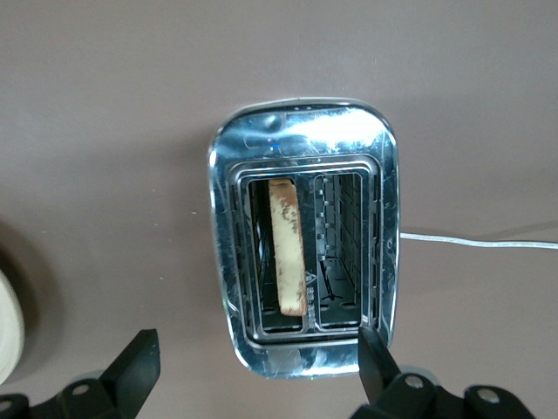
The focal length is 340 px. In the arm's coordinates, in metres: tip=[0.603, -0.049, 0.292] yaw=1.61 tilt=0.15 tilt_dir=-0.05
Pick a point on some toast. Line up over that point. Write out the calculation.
Toast: at (288, 258)
Where the gripper would land: (269, 234)
Error right in the image ≈ 0.017 m
Error up in the image ≈ -0.011 m
Image right, in the arm's axes = (cos(yaw), sin(yaw)) = (cos(1.61), sin(1.61)) = (-0.039, 0.999)
Image up, in the arm's axes = (-sin(yaw), cos(yaw)) = (-0.999, -0.039)
Move = error right × image right + error up × image up = 0.017 × (-0.039, 0.999) + (-0.011) × (-0.999, -0.039) = (0.010, 0.017) m
Goal = tip + move = (0.603, -0.049) + (0.010, 0.017) = (0.613, -0.032) m
Length of the move = √(0.010² + 0.017²) = 0.01972 m
Already lined up (within 0.02 m)? 0.01972 < 0.02, so yes
